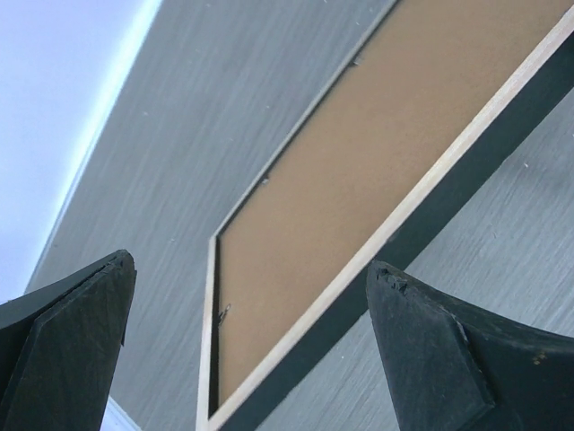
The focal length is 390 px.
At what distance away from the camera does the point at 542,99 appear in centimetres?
17.2

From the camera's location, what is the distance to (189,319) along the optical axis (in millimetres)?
564

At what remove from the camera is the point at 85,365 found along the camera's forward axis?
0.10 metres

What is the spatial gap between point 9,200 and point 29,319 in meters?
0.65

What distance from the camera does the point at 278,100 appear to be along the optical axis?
0.53 metres

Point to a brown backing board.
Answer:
[345,180]

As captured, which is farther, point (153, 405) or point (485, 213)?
point (153, 405)

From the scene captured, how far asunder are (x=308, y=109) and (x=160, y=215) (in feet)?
0.90

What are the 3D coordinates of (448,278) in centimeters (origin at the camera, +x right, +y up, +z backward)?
(18.1, -7.1, -44.8)

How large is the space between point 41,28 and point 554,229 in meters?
0.68

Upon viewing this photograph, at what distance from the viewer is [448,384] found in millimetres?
89

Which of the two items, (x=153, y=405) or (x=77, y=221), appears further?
(x=77, y=221)

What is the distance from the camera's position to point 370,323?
47.5cm

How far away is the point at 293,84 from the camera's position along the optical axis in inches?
20.69

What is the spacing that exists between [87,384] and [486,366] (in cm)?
9.7

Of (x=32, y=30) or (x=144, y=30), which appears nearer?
(x=32, y=30)

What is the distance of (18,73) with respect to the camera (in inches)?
20.05

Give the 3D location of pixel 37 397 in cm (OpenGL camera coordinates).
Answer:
(-5.3, -3.8, -7.7)
